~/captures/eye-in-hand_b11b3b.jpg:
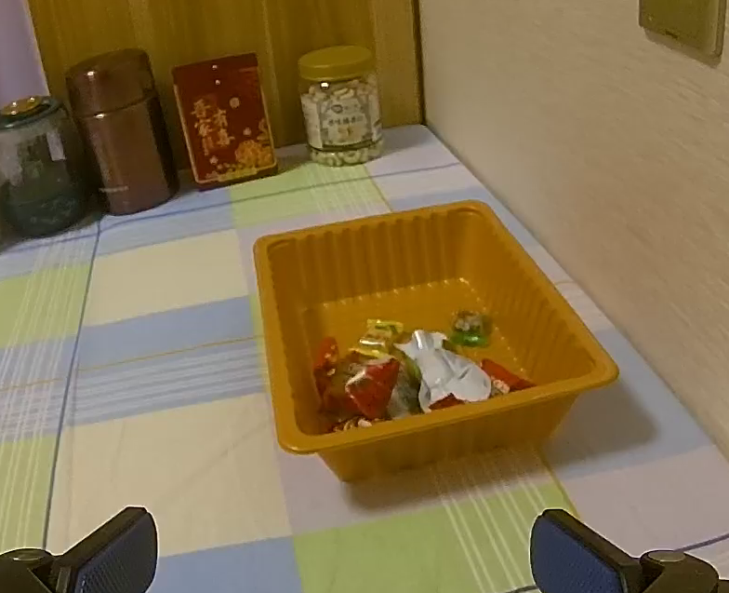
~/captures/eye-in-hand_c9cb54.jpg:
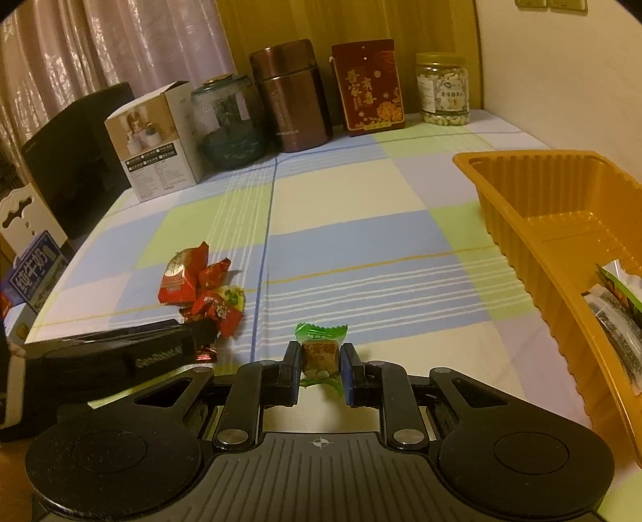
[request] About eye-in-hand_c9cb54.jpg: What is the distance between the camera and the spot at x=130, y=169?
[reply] approx. 44.0 centimetres
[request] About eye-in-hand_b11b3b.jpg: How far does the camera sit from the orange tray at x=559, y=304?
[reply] approx. 48.2 centimetres
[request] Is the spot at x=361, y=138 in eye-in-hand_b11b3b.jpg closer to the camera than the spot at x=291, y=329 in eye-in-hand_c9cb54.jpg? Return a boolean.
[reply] false
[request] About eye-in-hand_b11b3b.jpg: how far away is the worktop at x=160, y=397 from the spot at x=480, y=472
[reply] approx. 26.2 centimetres
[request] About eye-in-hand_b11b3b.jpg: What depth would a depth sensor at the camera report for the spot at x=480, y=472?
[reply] approx. 44.4 centimetres
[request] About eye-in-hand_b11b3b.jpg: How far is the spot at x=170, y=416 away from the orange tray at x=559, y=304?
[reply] approx. 30.3 centimetres
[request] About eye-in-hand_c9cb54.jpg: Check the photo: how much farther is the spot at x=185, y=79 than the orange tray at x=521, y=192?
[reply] approx. 84.0 centimetres
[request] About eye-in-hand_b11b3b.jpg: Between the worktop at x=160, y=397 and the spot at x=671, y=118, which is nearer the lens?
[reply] the spot at x=671, y=118
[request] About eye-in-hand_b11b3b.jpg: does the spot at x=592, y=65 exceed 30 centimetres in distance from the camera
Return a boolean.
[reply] true
